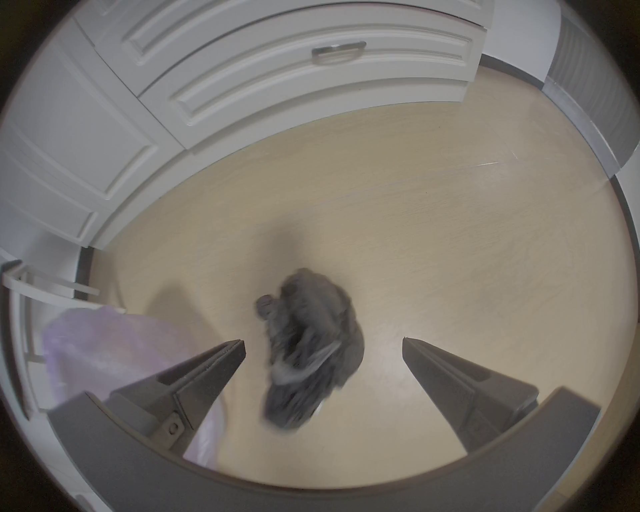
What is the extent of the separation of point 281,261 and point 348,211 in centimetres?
13.7

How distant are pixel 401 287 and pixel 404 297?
1.5 centimetres

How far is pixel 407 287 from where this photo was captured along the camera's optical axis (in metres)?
0.223

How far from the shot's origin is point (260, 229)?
299 mm

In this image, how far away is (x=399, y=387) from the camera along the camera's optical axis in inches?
7.15

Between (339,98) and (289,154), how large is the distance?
0.183m

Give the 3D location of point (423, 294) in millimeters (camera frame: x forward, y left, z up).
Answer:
(216, -143, -52)

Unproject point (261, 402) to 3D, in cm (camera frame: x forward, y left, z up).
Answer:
(21.2, 9.2, -22.9)

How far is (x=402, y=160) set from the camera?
29.3 cm

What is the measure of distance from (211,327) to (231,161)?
15.18 inches

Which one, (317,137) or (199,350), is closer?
(199,350)

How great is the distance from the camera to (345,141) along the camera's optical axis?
0.330 m

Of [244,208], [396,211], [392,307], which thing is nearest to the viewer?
[392,307]

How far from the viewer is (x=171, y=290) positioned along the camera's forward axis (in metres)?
0.300

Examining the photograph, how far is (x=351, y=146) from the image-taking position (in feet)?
1.059

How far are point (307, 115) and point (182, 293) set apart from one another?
486 mm

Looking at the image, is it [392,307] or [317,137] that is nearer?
[392,307]

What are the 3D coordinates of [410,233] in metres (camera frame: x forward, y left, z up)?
(0.247, -0.140, 0.036)

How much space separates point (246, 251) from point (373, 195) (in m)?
0.241

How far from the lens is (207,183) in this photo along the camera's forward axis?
1.214 feet

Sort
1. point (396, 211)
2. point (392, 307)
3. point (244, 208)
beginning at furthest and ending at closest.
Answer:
1. point (244, 208)
2. point (396, 211)
3. point (392, 307)

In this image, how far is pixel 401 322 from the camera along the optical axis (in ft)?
0.689

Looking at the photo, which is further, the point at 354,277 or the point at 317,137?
the point at 317,137
